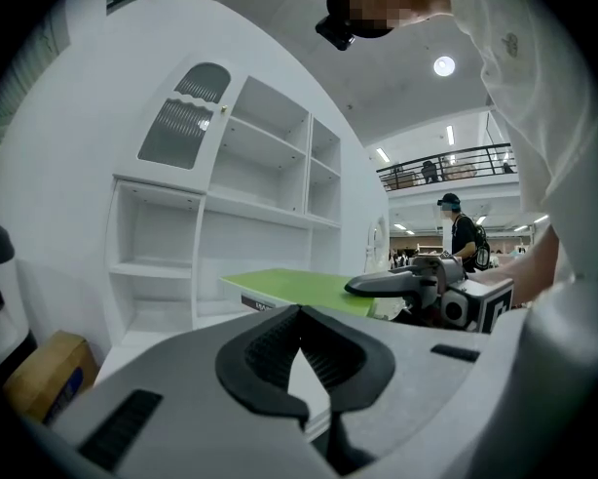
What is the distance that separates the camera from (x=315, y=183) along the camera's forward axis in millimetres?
960

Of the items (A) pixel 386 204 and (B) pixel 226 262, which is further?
(A) pixel 386 204

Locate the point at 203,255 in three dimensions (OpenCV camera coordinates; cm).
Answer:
(-43.7, 7.3, 60.1)

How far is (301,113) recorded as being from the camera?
0.679 m

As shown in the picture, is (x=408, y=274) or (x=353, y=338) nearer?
(x=353, y=338)

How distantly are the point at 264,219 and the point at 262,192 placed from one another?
0.154m

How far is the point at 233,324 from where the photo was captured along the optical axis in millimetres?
75

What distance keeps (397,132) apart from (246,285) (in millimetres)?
5628

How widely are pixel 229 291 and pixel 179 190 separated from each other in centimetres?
35.8

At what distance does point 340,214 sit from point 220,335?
84.9 centimetres

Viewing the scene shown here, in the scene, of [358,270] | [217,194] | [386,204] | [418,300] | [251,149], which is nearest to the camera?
[418,300]

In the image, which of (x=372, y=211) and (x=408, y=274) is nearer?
(x=408, y=274)

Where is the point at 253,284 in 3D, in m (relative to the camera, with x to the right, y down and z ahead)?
(-0.068, 0.068, 0.212)

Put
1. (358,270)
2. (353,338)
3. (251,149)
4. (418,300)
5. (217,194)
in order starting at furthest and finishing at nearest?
(358,270), (251,149), (217,194), (418,300), (353,338)

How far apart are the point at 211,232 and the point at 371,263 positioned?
168.3cm

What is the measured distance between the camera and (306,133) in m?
0.685

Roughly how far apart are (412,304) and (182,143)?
65.5cm

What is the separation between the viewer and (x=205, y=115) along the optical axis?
1.194 feet

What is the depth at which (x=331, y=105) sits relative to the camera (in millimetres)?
1244

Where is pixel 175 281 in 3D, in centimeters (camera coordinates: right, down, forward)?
(-53.6, 18.5, 52.1)

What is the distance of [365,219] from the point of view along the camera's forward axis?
63.36 inches

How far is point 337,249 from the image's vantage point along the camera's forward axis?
86.6cm

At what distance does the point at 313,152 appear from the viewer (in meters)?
1.013
